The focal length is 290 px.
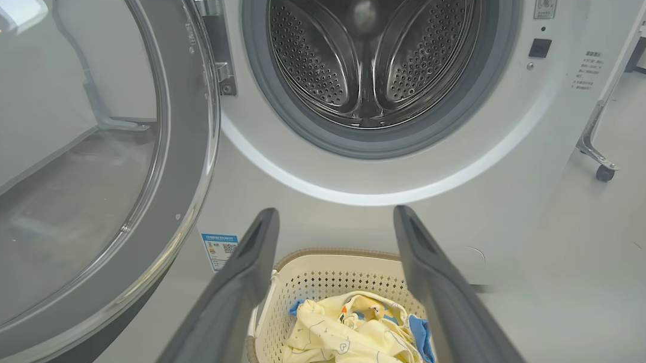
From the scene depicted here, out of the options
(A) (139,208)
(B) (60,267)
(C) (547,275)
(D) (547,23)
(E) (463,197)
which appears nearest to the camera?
(B) (60,267)

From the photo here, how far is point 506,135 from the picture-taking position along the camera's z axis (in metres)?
0.408

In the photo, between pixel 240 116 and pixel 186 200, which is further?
pixel 240 116

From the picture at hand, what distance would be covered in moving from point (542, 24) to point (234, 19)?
1.210 ft

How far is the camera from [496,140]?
415 mm

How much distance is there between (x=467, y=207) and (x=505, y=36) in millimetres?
248

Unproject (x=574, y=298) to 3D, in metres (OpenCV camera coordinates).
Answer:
(0.525, 0.245, 0.583)

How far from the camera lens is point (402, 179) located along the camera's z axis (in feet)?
1.514

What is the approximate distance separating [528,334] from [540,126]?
1.284 ft

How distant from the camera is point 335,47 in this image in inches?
27.29

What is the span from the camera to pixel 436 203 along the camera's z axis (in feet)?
1.511

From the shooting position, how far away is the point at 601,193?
91.0cm

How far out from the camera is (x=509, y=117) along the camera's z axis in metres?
0.397

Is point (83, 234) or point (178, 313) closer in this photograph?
point (83, 234)

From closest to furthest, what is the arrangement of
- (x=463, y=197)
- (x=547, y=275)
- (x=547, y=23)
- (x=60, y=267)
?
(x=60, y=267) → (x=547, y=23) → (x=463, y=197) → (x=547, y=275)

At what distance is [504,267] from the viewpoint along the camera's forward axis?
0.545 metres

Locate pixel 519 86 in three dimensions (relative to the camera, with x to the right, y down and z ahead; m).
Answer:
(0.258, -0.125, 0.375)

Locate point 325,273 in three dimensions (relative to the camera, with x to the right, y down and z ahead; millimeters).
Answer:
(4, 162, 512)

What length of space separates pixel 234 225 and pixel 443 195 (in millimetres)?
353

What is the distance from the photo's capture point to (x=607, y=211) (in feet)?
2.725

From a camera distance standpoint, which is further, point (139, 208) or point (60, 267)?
point (139, 208)

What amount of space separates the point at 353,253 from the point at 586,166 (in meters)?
1.114

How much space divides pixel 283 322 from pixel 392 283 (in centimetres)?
19.6
